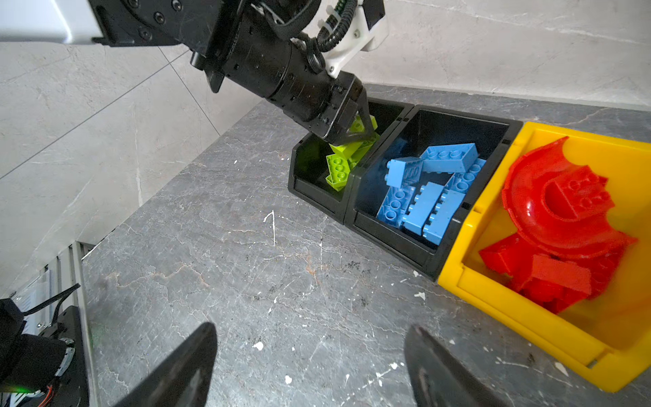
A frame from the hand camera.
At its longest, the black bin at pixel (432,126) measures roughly 18.2 cm.
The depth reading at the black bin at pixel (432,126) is 30.6 cm.
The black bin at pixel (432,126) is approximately 11.8 cm in width.
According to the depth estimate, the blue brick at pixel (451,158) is 29.7 cm from the camera.
